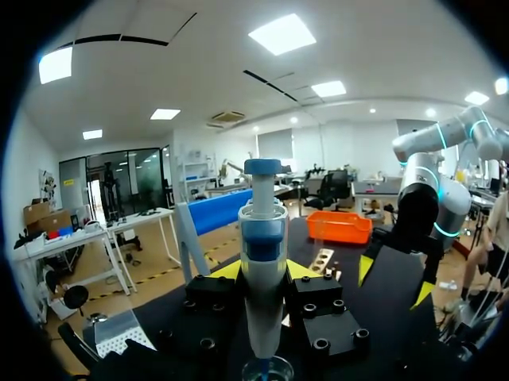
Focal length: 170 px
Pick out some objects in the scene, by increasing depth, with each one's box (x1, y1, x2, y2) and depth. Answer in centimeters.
blue panel: [188, 189, 252, 235]; 35.0 cm
wooden block with holes: [309, 248, 334, 274]; 37.8 cm
orange plastic basket: [306, 211, 372, 244]; 64.8 cm
black office chair: [304, 170, 351, 210]; 328.0 cm

